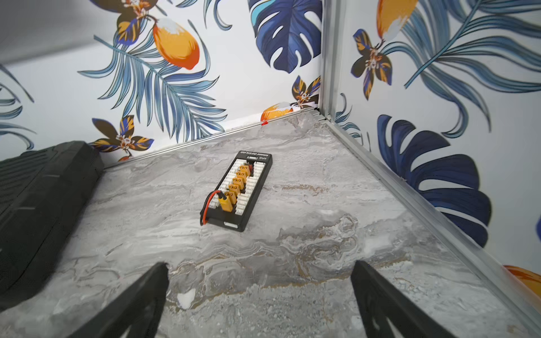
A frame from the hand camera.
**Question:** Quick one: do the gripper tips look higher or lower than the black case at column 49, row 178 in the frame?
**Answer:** lower

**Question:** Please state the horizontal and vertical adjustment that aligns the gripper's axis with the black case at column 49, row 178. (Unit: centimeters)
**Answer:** 35.8cm left, 7.2cm down

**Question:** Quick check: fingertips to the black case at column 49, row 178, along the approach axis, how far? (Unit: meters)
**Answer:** 0.208m

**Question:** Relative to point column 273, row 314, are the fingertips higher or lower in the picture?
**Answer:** higher

